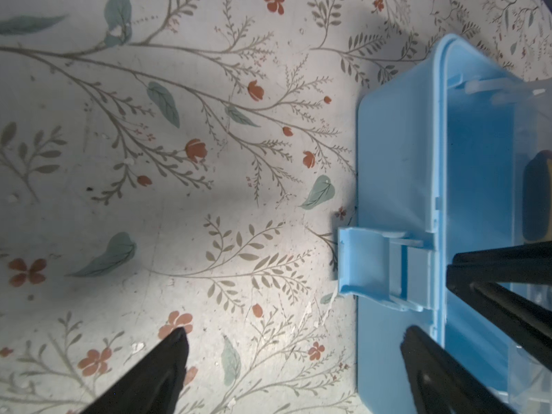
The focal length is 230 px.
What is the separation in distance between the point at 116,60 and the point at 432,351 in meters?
0.18

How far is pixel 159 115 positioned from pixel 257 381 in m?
0.17

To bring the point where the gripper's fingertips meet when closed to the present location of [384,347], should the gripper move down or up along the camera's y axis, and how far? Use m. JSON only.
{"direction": "down", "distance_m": 0.045}

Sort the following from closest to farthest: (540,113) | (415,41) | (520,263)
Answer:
(520,263), (540,113), (415,41)

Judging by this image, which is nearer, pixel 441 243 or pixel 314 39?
pixel 441 243

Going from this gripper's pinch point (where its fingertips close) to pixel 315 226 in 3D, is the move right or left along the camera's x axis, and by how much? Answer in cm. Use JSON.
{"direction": "right", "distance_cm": 2.3}

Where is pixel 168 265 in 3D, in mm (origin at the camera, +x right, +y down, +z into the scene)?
(-58, 30, 134)

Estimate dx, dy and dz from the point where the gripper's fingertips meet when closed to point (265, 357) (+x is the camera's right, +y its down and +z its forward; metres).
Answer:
(-0.014, 0.045, 0.066)

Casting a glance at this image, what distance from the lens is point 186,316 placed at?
0.14 meters

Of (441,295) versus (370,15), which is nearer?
(441,295)

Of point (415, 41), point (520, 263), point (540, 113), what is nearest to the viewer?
point (520, 263)

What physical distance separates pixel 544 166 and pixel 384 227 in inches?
5.00

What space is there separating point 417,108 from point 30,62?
194 millimetres

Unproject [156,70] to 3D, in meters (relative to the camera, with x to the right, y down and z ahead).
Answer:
(-0.062, -0.068, 0.129)

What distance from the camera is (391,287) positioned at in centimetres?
14.7

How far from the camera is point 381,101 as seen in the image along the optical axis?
164 millimetres

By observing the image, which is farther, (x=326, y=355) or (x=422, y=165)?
(x=326, y=355)

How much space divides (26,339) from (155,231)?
0.06 m

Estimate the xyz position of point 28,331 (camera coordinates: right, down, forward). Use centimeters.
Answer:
(-10.7, 5.1, 11.2)

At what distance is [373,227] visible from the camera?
0.17 metres

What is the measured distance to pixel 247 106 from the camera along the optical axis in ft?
0.49

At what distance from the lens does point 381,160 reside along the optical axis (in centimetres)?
16.3

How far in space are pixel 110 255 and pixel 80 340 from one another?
0.126ft

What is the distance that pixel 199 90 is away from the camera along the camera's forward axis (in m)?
0.14

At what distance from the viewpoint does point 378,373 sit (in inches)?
6.68

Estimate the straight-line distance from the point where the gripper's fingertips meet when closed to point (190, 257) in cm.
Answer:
7.5

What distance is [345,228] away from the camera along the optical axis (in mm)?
170
